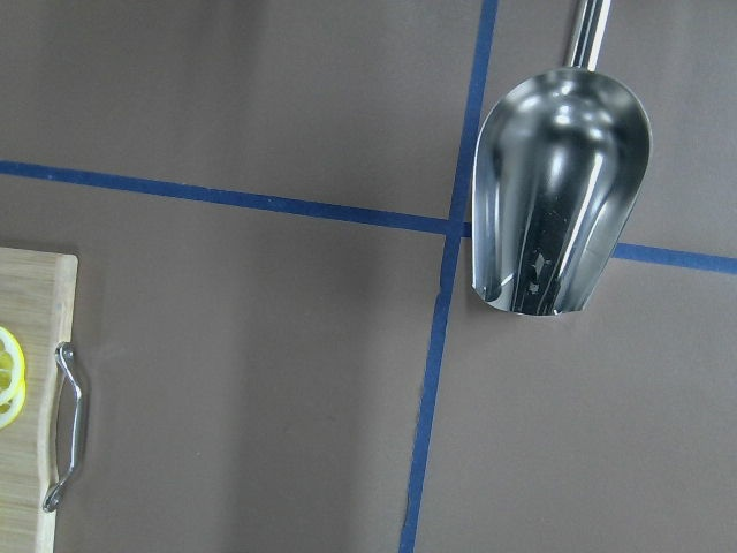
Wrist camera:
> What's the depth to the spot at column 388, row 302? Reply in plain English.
Looks like 35.7cm.
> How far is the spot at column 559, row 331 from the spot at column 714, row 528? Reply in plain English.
Close to 16.0cm.
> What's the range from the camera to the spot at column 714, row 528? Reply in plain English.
Roughly 33.9cm from the viewpoint.
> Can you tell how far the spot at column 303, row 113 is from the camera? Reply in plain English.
Looks like 36.1cm.
